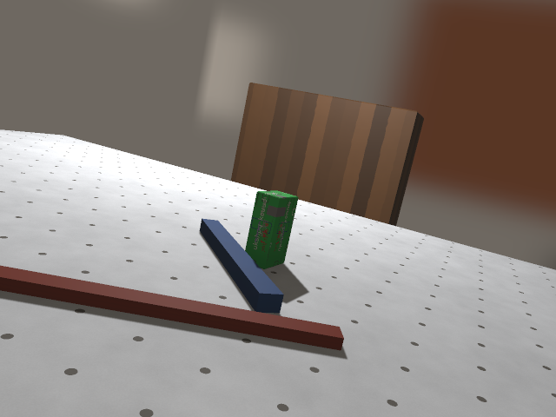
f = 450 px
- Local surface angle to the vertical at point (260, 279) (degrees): 90
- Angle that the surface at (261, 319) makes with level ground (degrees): 1
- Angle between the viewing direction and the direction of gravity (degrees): 80
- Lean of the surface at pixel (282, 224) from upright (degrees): 0
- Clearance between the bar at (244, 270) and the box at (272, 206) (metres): 0.005
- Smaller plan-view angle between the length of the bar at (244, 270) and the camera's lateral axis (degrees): 69
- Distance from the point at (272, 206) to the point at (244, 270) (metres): 0.081
